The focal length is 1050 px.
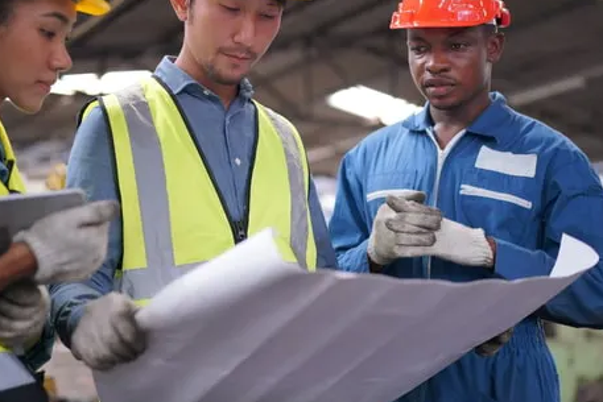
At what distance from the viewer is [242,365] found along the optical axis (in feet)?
4.78

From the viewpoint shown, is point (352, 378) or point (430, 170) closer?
point (352, 378)

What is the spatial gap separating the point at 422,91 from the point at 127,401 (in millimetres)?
1199

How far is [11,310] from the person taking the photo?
1.43 m

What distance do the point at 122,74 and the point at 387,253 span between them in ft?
29.8

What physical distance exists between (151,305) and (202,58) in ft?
2.02

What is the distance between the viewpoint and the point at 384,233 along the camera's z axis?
6.57ft

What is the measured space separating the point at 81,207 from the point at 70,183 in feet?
1.06

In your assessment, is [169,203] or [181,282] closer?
[181,282]

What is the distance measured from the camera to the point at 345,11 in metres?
11.0

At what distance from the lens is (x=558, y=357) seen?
9.91 metres

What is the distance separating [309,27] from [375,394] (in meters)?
10.0

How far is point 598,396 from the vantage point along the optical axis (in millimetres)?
9501

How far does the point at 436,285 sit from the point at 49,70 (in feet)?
2.23

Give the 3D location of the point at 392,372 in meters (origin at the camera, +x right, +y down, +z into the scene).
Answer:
(0.14, 0.27, 1.66)

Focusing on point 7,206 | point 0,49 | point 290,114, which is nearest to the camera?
point 7,206

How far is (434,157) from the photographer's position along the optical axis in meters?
2.34

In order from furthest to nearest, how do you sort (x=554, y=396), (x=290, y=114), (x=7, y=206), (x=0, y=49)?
(x=290, y=114) > (x=554, y=396) > (x=0, y=49) > (x=7, y=206)

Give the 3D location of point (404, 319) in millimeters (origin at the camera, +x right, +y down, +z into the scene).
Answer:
(147, 169, 1494)

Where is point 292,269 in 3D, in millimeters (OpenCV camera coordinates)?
(-11, 81, 1242)

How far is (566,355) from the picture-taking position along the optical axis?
9781 mm

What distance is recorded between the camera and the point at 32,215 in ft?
4.43

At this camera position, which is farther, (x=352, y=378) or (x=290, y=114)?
(x=290, y=114)
